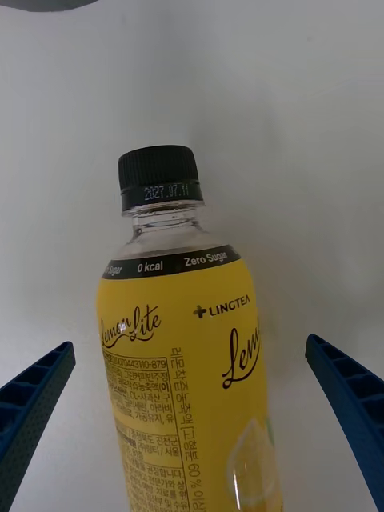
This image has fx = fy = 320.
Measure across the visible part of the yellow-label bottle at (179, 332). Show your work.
Physical size ≈ 5.8 cm
Edges: (101, 343), (258, 323)
Apparent size = √((258 − 101)² + (343 − 323)²) = 158 px
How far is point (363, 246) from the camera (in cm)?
14.3
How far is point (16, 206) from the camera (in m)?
0.173
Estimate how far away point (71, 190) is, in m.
0.166
